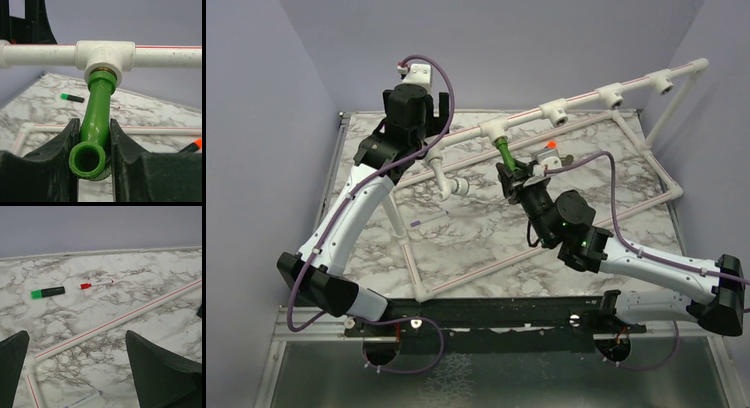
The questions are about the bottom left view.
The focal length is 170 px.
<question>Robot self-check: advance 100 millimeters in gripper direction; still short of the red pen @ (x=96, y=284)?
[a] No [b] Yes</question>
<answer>[b] Yes</answer>
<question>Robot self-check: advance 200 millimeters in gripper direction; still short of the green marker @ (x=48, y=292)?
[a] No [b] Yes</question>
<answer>[b] Yes</answer>
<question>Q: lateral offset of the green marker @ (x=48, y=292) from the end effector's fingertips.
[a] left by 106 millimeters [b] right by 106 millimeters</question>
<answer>[a] left by 106 millimeters</answer>
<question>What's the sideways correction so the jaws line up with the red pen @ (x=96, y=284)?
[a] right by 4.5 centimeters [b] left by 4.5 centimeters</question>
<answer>[a] right by 4.5 centimeters</answer>
